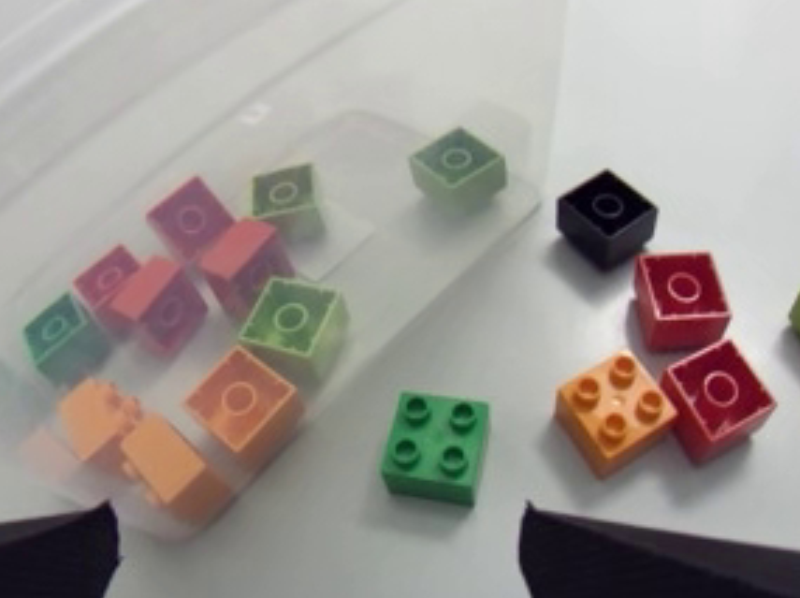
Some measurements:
1. To list the green duplo brick seen at x=433, y=453 ahead of the orange brick seen at x=613, y=411 when naming things across the image from one edge to the other, which edge, left or right, do you begin at?
left
2. Which way, right or left, would the orange brick seen at x=613, y=411 travel in the picture if someone kicked it straight at the green duplo brick seen at x=433, y=453?
left
